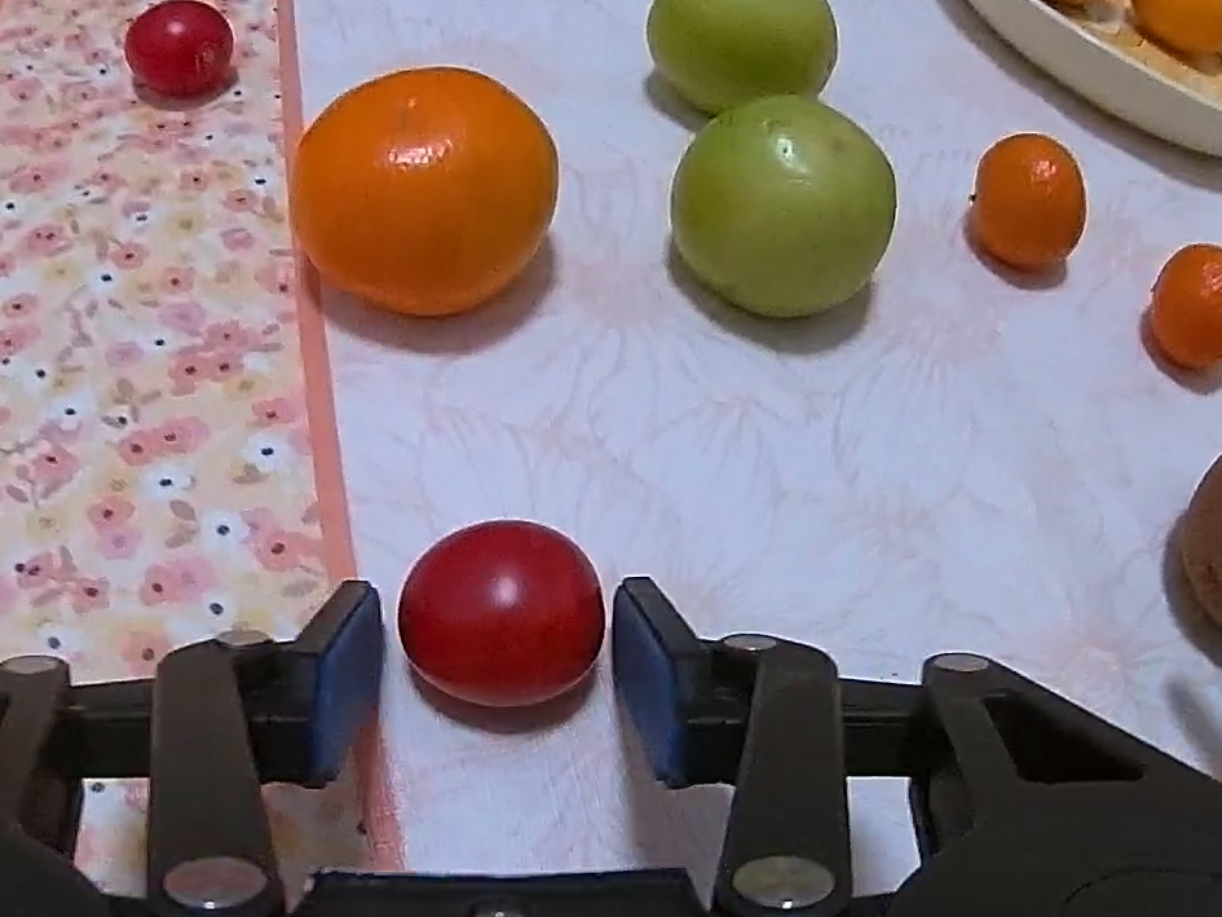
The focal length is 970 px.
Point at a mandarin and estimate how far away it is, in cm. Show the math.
Position in the image: (423, 181)
Opposite edges: (291, 192), (556, 192)
Span in the image = 556 - 291 = 265 px
Actual span: about 5.6 cm
Depth = focal length * actual span / span in the image = 970 * 5.6 / 265 = 20.5 cm
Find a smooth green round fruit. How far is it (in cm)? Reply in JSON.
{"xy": [782, 193], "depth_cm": 19.6}
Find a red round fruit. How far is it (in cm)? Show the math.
Position in the image: (502, 618)
Opposite edges: (501, 521), (501, 706)
Span in the image = 706 - 521 = 185 px
Actual span: about 2.9 cm
Depth = focal length * actual span / span in the image = 970 * 2.9 / 185 = 15.2 cm
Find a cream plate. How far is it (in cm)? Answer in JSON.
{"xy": [1207, 117], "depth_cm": 27.2}
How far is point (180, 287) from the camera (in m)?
0.217
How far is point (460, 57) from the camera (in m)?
0.289
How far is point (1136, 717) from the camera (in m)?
0.161
